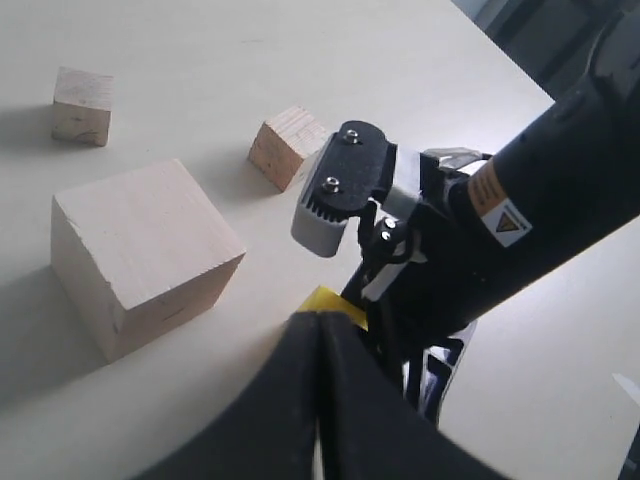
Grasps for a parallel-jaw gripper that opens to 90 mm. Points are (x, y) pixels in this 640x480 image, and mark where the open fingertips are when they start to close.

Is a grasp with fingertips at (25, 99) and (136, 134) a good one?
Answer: Yes

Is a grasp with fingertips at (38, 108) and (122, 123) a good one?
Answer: Yes

